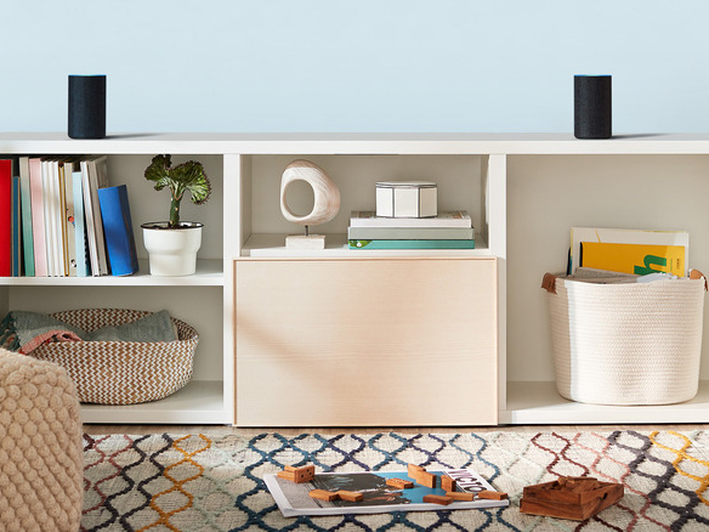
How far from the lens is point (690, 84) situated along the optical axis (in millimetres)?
2598

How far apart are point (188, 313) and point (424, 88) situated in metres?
0.82

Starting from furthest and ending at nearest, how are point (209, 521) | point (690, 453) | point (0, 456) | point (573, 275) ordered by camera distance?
1. point (573, 275)
2. point (690, 453)
3. point (209, 521)
4. point (0, 456)

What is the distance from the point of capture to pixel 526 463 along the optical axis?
2.07 metres

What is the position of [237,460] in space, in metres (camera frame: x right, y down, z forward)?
(-0.23, 0.39, 2.10)

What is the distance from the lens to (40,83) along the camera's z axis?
2617 mm

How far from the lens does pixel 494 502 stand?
184cm

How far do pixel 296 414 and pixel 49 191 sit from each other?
738 millimetres

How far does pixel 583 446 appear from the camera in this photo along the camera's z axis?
218 cm

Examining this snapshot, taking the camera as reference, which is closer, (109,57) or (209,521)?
(209,521)

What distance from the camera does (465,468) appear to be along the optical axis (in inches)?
81.0

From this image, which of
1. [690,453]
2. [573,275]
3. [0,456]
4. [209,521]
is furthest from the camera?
[573,275]

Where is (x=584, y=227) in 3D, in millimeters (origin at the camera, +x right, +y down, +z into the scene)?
(561, -93, 2550)

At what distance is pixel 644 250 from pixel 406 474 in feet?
2.96

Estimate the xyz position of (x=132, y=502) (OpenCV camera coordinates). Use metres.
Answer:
(-0.39, 0.42, 1.86)

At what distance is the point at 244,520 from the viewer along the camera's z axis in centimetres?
177

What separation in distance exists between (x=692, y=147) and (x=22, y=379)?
59.3 inches

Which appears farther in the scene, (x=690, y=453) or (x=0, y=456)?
(x=690, y=453)

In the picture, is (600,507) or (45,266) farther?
(45,266)

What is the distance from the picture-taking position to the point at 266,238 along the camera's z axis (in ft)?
8.27

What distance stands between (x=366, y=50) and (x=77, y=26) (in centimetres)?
72

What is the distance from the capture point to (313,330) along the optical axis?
229cm

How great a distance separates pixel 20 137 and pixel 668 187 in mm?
1555
